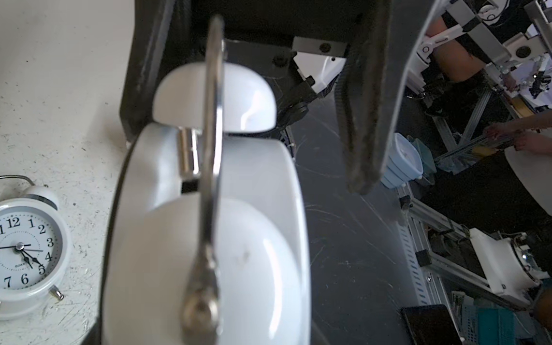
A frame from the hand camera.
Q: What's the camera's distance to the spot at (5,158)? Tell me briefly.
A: It's about 28.0 centimeters away.
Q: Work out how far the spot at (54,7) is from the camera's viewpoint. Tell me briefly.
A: Its depth is about 39.1 centimeters.
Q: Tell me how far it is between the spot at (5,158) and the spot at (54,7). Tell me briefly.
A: 24.0 centimeters
